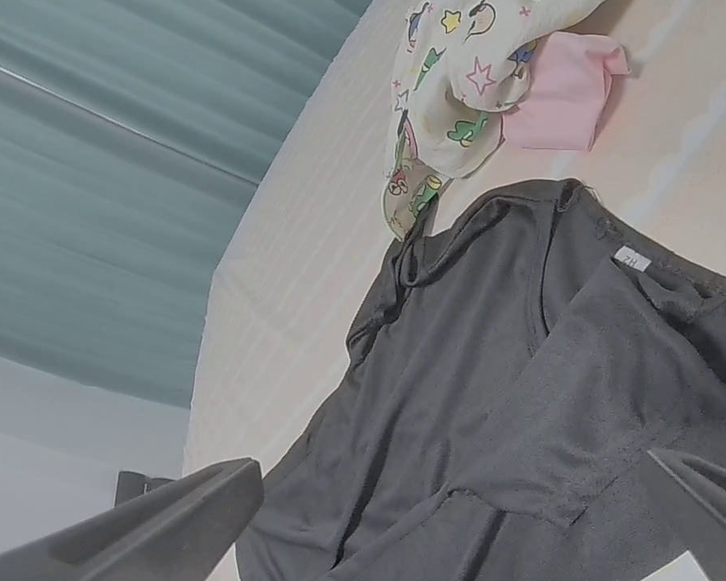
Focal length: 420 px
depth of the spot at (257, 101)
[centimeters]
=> 151.5
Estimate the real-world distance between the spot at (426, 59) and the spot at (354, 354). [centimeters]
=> 28.4
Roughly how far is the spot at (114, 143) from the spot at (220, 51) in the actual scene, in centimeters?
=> 57.3
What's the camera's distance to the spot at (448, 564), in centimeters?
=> 22.7
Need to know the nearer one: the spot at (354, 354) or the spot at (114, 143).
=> spot at (354, 354)
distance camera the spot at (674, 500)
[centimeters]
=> 6.6
